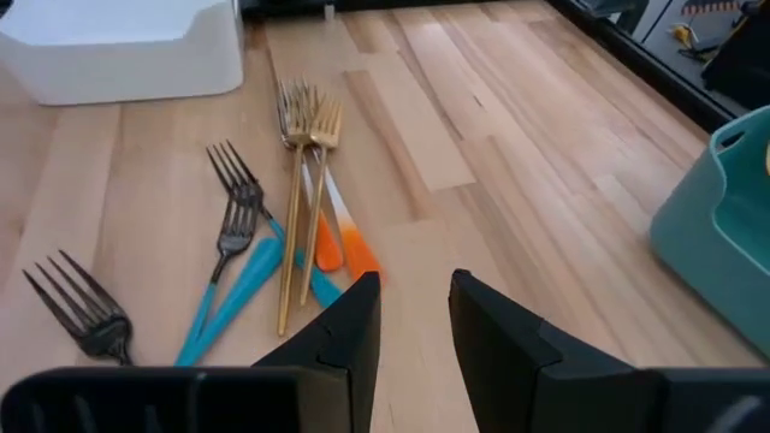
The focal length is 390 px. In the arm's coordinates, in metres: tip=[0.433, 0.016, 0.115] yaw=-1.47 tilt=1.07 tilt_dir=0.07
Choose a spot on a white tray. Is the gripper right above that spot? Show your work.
White tray: at (120, 48)
Where the gripper would land: (391, 410)
Offset right in the picture: about -0.216 m
Offset up in the picture: about 0.244 m
Picture right, in the arm's axes = (cos(yaw), sin(yaw)) = (cos(-1.47), sin(-1.47)) = (0.101, -0.995)
Picture up, in the arm's axes = (-sin(yaw), cos(yaw)) = (0.995, 0.101)
Move = offset right * picture right + offset up * picture up = -0.216 * (0.101, -0.995) + 0.244 * (0.995, 0.101) = (0.221, 0.240) m
Target = tip + move = (0.433, 0.016) + (0.221, 0.240) = (0.654, 0.256) m
Distance to move = sqrt(0.221^2 + 0.240^2) = 0.326 m
Lined up (within 0.02 m)? 0.326 >= 0.02, so no
